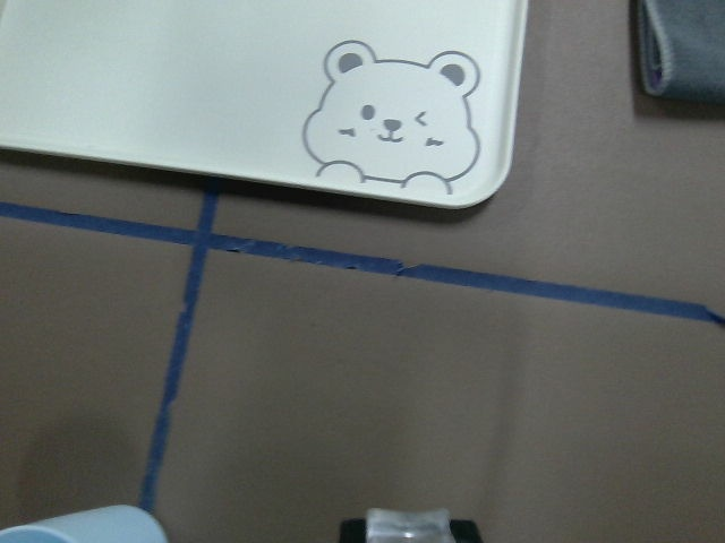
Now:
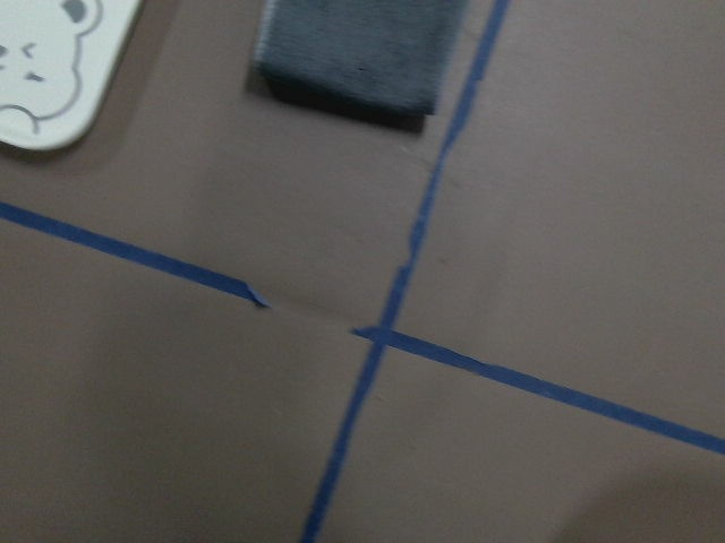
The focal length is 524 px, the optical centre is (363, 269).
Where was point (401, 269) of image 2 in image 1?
out of view
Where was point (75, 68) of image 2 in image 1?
[470, 126]
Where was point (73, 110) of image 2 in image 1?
[479, 165]
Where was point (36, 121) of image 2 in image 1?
[448, 182]
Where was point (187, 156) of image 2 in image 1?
[598, 188]
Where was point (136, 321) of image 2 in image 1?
[594, 362]
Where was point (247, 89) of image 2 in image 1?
[637, 112]
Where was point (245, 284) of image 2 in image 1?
[694, 304]
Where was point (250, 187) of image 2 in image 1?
[670, 205]
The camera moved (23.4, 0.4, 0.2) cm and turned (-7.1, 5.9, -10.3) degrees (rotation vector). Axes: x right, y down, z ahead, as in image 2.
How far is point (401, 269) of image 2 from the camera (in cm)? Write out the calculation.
Same point in image 1: out of view, so can't triangulate
Depth by eye ~ 33.4 cm
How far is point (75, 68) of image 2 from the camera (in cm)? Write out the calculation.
Same point in image 1: (470, 126)
Lens distortion: small
Corrected for the turn = (470, 126) rotated by (7.1, -5.9, 10.3) degrees = (448, 75)
Shift in x = 448 - 75 = 373 px
Pixels from centre = 448 - 363 = 85 px
Depth = (focal length * move right - pixels from centre * move ahead) / shift = (524 * 23.4 - 85 * 0.2) / 373 = (12261.6 - 17) / 373 = 12244.6 / 373 = 32.8 cm
